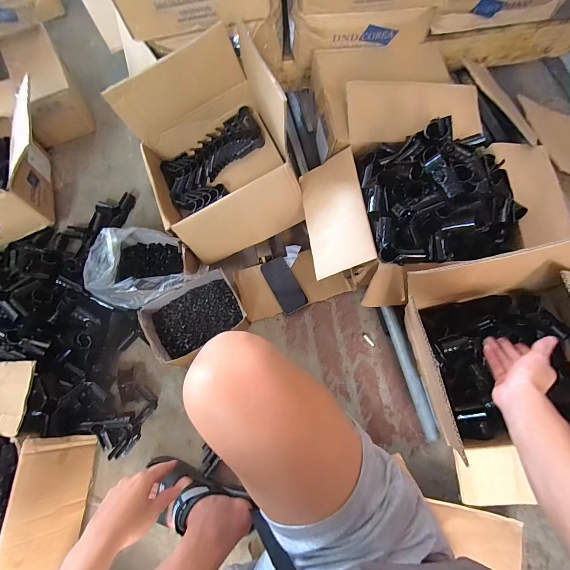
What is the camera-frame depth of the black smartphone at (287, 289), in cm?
77.8
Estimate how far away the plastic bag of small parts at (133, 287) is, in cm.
72.2
